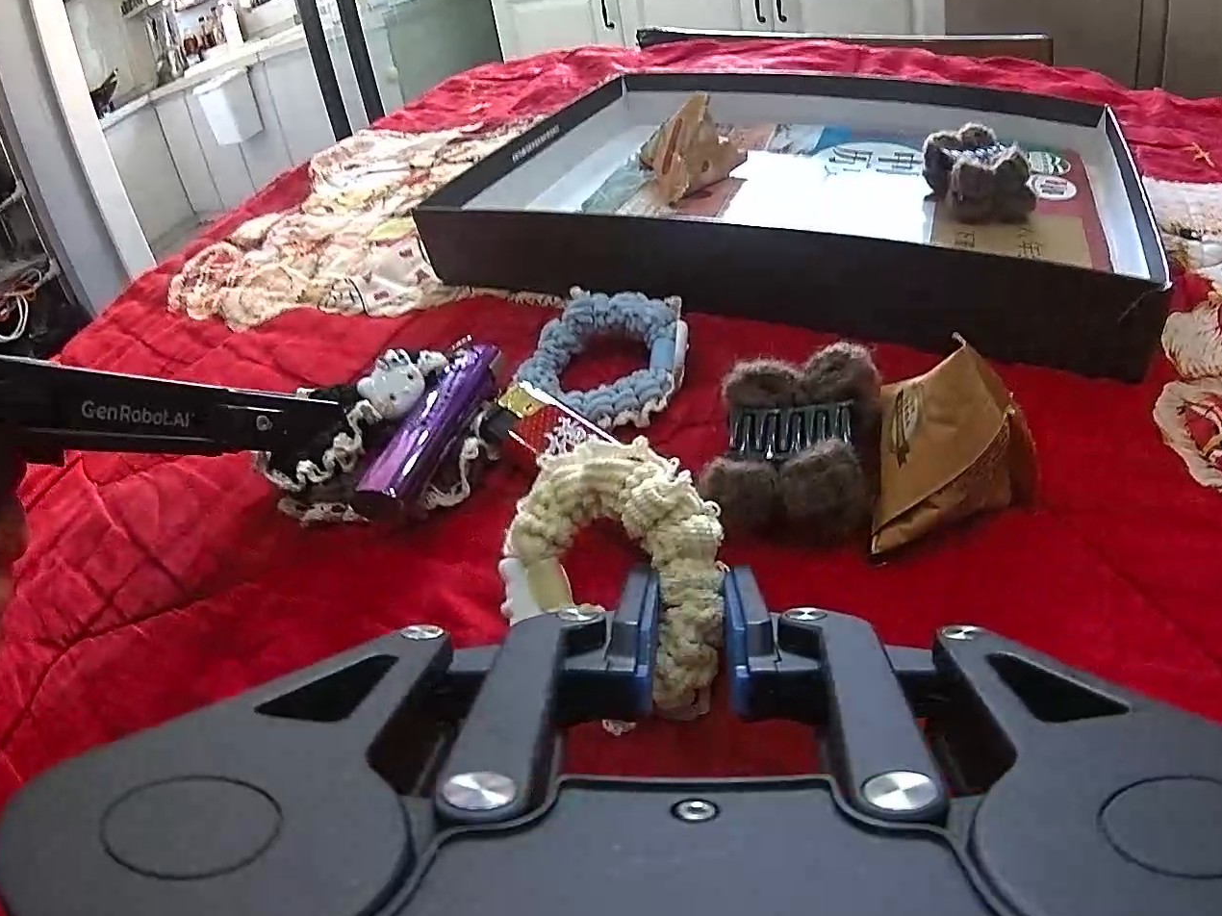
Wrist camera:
<question>gripper aperture needed for the brown fuzzy hair clip near (791,469)?
(a) 3.8 cm
(b) 0.6 cm
(c) 1.2 cm
(d) 2.1 cm</question>
<answer>a</answer>
<question>Which one's further back, the cream crocheted scrunchie near (636,486) or the brown wrapper near (956,447)?
(a) the brown wrapper
(b) the cream crocheted scrunchie</question>
<answer>a</answer>
